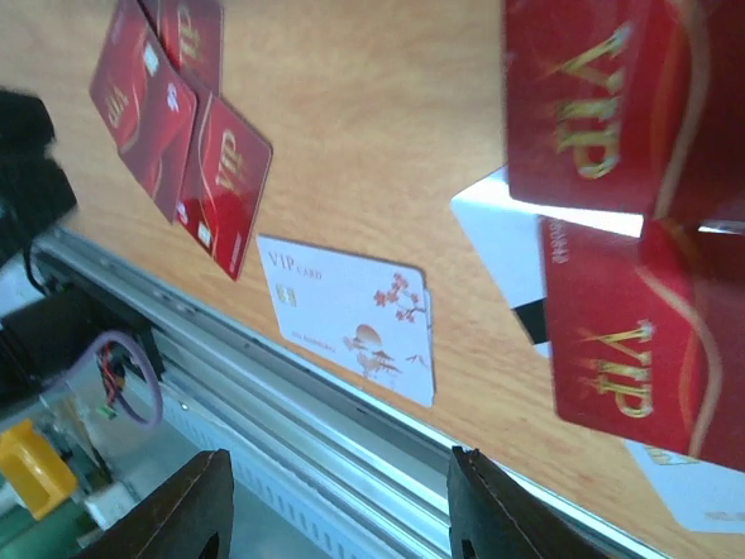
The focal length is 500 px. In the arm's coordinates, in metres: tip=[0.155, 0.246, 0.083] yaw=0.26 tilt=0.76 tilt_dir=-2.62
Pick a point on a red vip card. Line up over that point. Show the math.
Red vip card: at (641, 310)
Where the gripper would land: (521, 303)
Offset right in the picture: about 0.028 m
Offset up in the picture: about 0.012 m
Picture right, in the arm's axes = (cos(yaw), sin(yaw)) = (cos(0.26), sin(0.26)) = (0.966, 0.257)
Picture up, in the arm's axes = (-sin(yaw), cos(yaw)) = (-0.257, 0.966)
Move = offset right * picture right + offset up * picture up = 0.028 * (0.966, 0.257) + 0.012 * (-0.257, 0.966) = (0.024, 0.019) m
Target = tip + move = (0.155, 0.246) + (0.024, 0.019) = (0.179, 0.265) m
Distance to move = sqrt(0.024^2 + 0.019^2) = 0.031 m
Lined up to begin with (within 0.02 m)? 0.031 >= 0.02, so no
